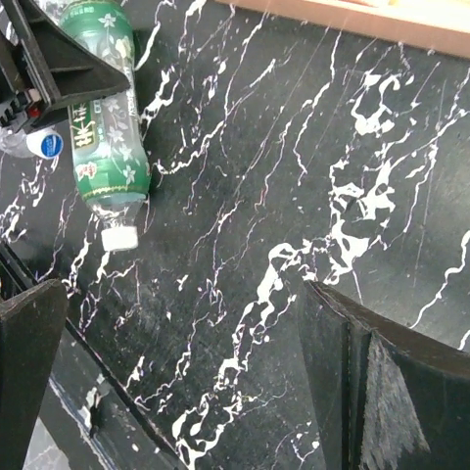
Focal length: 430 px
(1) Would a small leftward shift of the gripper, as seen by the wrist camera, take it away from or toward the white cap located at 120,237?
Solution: toward
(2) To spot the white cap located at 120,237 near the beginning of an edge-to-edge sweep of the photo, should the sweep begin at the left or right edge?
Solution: left
